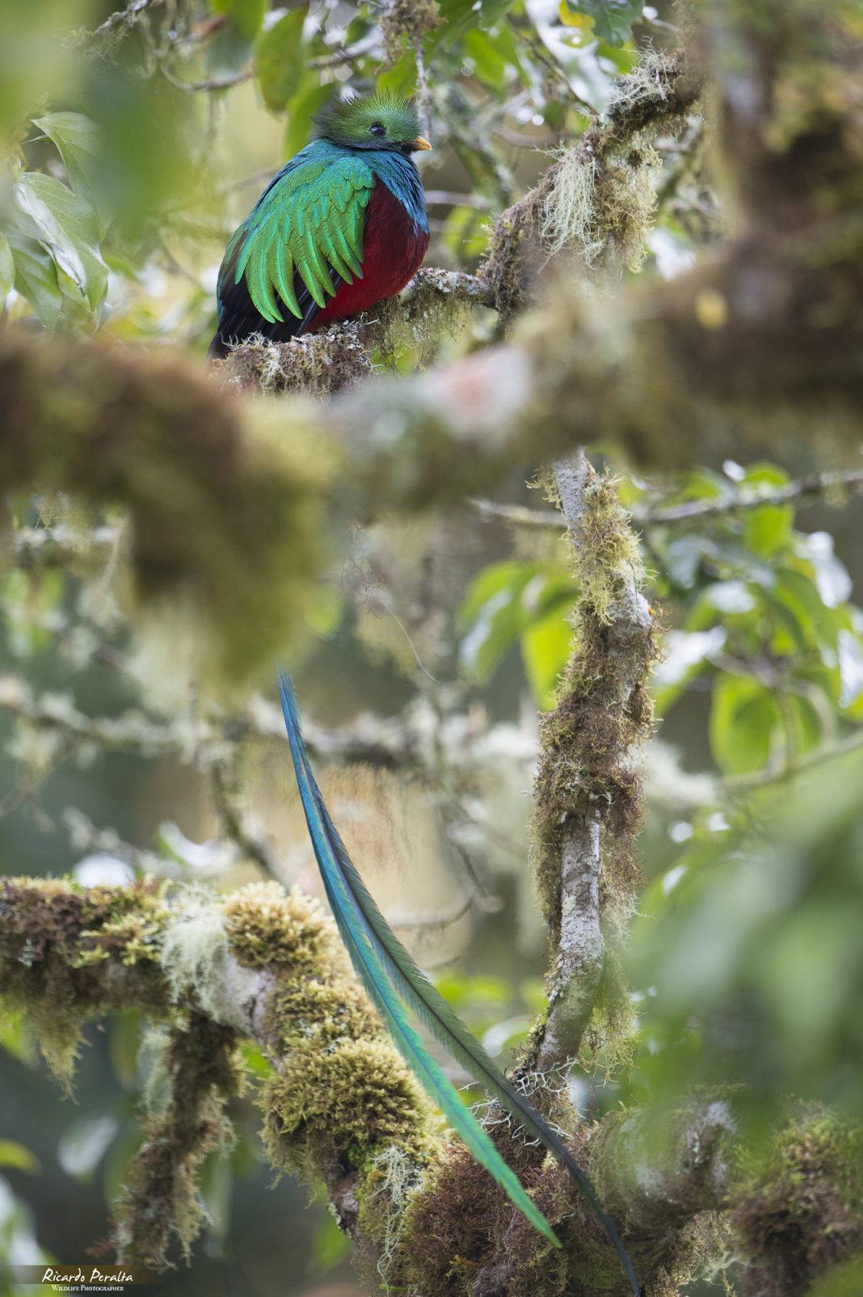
Out of the resplendent quetzal located at x=327, y=227 and the green leaf located at x=66, y=231, which one is the farther away?
resplendent quetzal
Can you tell how far point x=364, y=1068 is from the camera? Report lengths in metres. Leave out the unit.
1.11
what is distance of point x=403, y=606 to the camera
Report lengths in metres. Leave out the unit.
1.82
